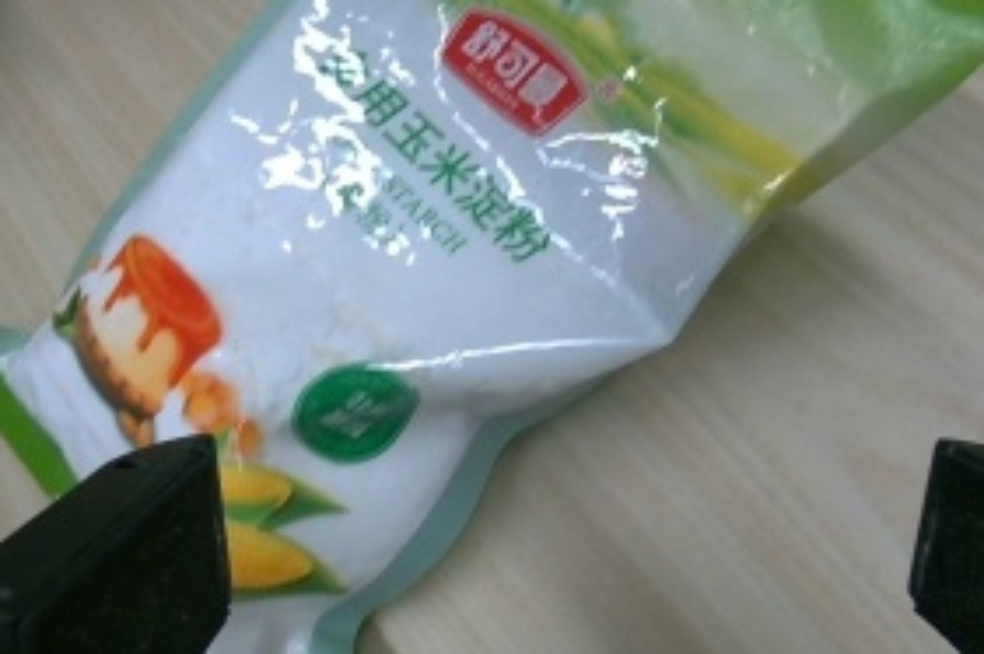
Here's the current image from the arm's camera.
Operator: To switch this shot from landscape to portrait, suppose you rotate it a quarter turn to the right, clockwise. Would the red badge at [516, 71] then sit below or above the green round seal at [358, 410]?
Robot: Below.
Operator: If this photo were flipped horizontally, left to right, would the red badge at [516, 71] be on the left or right side of the green round seal at [358, 410]?
Robot: Left.
